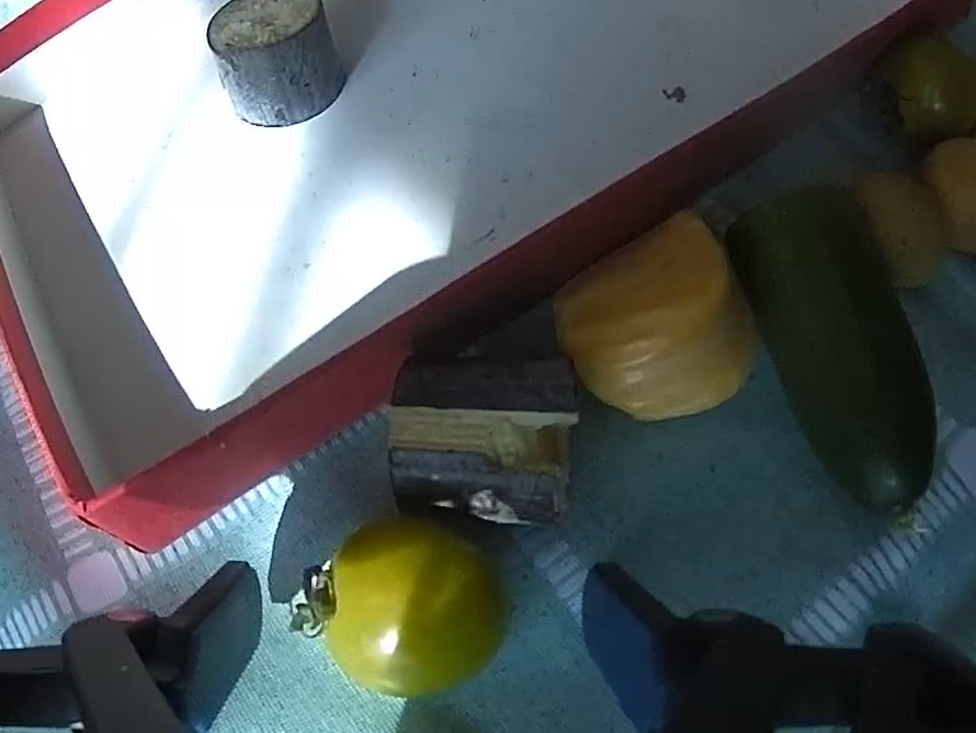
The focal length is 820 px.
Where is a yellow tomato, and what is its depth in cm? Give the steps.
Position in the image: (413, 611)
Edge pixels: (328, 592), (505, 626)
Size in the image = √((505 - 328)² + (626 - 592)²) = 180 px
Real size ≈ 3.3 cm
Distance from the camera = focal length · real size / size in the image = 820 · 3.3 / 180 = 15.0 cm
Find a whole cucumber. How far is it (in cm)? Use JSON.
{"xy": [809, 264], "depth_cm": 16.1}
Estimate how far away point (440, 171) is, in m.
0.22
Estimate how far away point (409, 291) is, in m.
0.20
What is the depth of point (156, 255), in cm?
21.9
